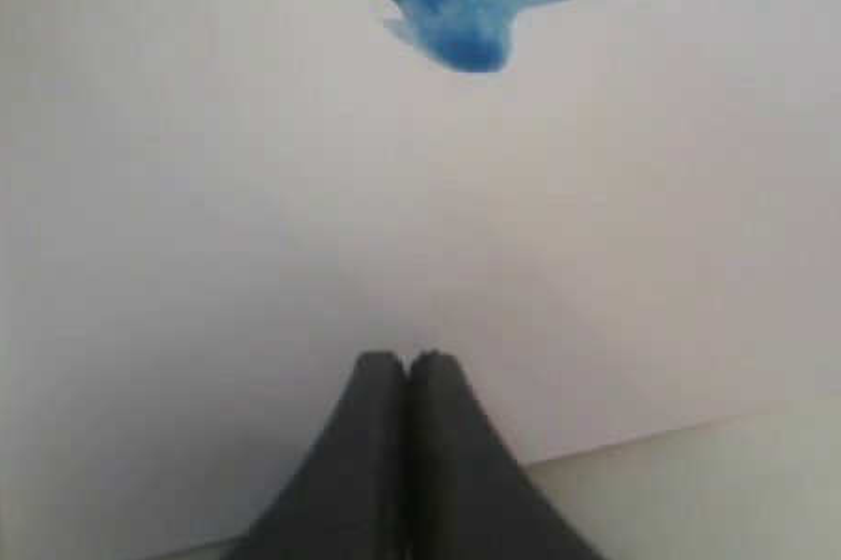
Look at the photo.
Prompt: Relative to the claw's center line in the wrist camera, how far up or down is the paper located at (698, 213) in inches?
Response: 0.2 up

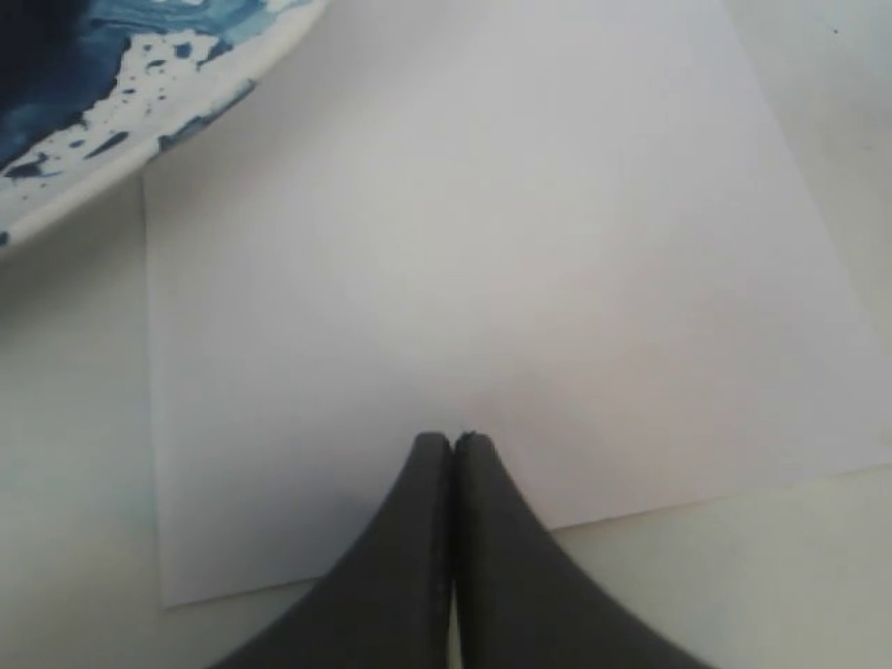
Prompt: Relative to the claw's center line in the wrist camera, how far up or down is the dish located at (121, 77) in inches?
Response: 2.6 up

